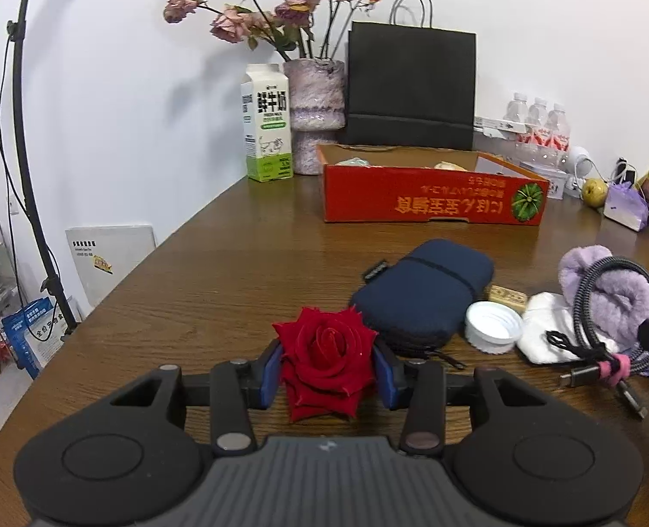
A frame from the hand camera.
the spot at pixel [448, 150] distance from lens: 558 millimeters
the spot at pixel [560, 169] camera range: 613 millimeters
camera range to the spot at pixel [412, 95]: 542 millimeters
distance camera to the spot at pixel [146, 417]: 61 millimeters
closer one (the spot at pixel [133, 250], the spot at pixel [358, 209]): the spot at pixel [358, 209]
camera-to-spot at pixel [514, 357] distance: 177 millimeters
